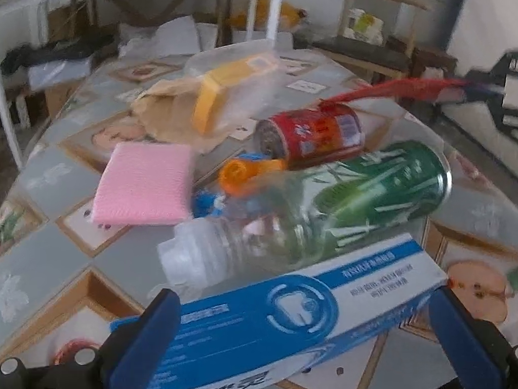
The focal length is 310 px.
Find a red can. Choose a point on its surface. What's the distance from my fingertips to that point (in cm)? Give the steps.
Where the fingertips would meet: at (305, 286), depth ≈ 13.1 cm
Red can: at (305, 138), depth ≈ 27.5 cm
Forward = object depth - fingertip depth = 27.5 - 13.1 = 14.4 cm
Right of the fingertips ≈ 0.0 cm
Down from the fingertips ≈ -9.5 cm
Total distance = sqrt(forward^2 + right^2 + down^2) = sqrt(14.4^2 + 0.0^2 + (-9.5)^2) = 17.3 cm
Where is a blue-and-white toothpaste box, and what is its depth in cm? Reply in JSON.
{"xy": [238, 342], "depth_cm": 14.3}
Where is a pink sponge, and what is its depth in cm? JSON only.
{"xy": [145, 186], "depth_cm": 23.0}
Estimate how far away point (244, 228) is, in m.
0.177
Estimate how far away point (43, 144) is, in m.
0.300
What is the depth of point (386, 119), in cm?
47.0
